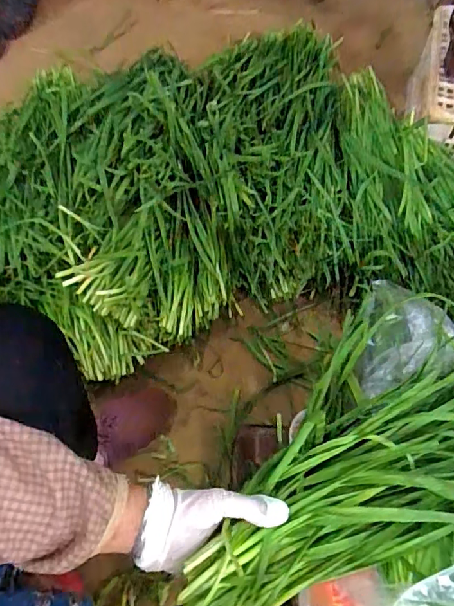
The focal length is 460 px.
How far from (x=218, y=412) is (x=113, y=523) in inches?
16.15

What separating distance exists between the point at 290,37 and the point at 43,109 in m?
0.470

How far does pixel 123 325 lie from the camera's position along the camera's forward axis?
715 millimetres

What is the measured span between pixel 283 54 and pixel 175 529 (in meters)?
0.808

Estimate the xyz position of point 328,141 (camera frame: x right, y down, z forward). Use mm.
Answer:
(179, -279, 796)

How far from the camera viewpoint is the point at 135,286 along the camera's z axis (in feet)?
2.305

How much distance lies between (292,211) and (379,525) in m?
0.472

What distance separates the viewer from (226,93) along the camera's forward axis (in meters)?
0.805

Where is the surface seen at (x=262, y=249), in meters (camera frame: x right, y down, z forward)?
(0.061, -0.089, 0.765)

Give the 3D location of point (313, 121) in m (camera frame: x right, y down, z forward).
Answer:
(0.149, -0.309, 0.782)

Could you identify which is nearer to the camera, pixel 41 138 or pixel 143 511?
pixel 143 511

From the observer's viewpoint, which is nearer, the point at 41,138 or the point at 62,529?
the point at 62,529

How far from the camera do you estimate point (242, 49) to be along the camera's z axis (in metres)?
0.862

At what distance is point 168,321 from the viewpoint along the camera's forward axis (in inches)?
29.18

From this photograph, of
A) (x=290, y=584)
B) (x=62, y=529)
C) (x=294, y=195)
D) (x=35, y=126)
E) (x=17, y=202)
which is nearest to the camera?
(x=62, y=529)

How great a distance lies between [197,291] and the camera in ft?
2.512

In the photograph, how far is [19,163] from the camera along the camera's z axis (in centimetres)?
82.7

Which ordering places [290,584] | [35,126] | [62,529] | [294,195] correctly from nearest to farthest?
[62,529] → [290,584] → [294,195] → [35,126]

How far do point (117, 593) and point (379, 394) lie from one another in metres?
0.467

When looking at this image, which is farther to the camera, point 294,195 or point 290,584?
point 294,195

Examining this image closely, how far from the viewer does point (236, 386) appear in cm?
78.4

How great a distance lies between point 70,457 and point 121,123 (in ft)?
2.023

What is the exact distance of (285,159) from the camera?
72.5cm
